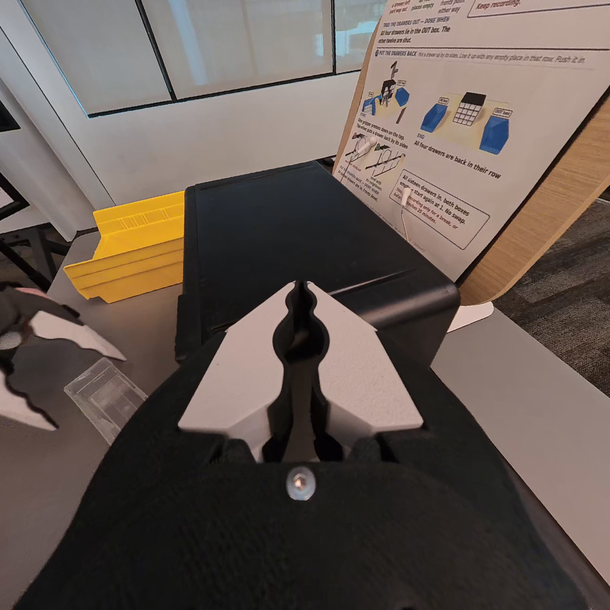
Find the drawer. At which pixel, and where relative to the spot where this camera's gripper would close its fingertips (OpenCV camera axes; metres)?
(105, 399), offset (-0.276, 0.145, 0.203)

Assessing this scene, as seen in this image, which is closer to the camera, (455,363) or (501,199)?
(501,199)

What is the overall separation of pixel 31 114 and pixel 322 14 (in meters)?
2.487

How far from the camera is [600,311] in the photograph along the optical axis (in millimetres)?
1222

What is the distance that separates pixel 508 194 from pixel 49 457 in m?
0.554

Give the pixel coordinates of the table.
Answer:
(528,429)

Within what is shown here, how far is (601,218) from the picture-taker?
172.1 cm

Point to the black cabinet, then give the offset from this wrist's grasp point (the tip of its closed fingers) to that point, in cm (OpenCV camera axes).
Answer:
(297, 231), offset (-0.5, -4.6, 5.0)

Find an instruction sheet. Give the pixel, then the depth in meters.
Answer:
(462,132), 0.232 meters

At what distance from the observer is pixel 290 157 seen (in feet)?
9.249

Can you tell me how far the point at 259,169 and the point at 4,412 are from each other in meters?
2.982

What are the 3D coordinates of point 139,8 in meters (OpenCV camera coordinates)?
(-1.211, -2.177, 1.878)

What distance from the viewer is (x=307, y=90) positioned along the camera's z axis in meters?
2.495

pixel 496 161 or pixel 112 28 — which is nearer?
pixel 496 161

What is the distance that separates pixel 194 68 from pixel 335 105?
134.3 cm

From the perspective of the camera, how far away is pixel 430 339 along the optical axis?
169 millimetres

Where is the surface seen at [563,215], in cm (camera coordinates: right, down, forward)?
(17.9, -6.2, 17.8)

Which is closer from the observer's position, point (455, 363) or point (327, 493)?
point (327, 493)

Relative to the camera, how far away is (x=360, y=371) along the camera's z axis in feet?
0.260

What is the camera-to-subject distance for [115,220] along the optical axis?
57.8 cm

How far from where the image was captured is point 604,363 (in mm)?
1049

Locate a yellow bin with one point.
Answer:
[132, 257]
